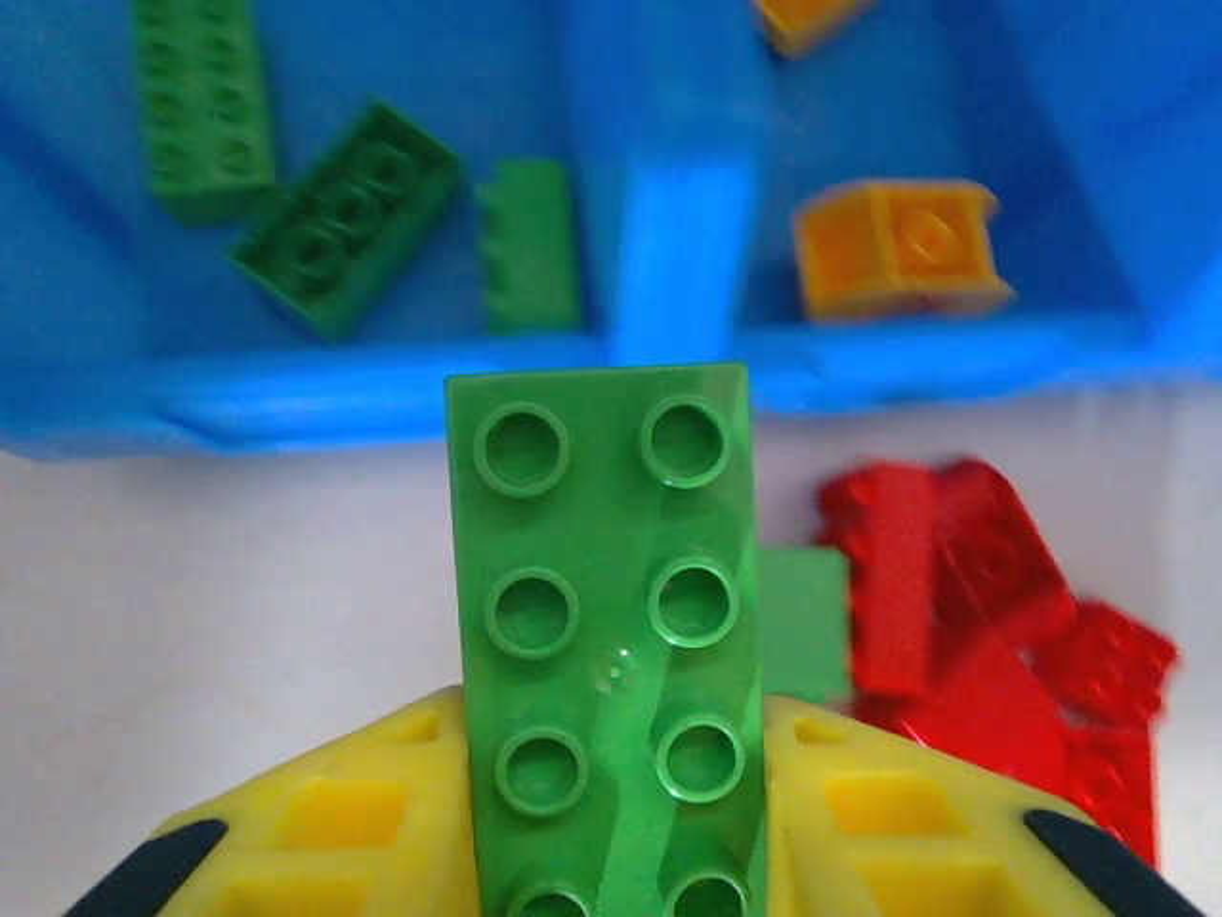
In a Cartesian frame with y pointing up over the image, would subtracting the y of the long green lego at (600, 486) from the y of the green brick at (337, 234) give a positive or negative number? positive
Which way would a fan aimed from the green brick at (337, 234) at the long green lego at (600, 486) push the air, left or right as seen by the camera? right
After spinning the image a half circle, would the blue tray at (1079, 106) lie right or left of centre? left
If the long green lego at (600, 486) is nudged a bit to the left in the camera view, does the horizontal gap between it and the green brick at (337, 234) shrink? yes
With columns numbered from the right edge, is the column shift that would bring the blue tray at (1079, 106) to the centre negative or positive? positive
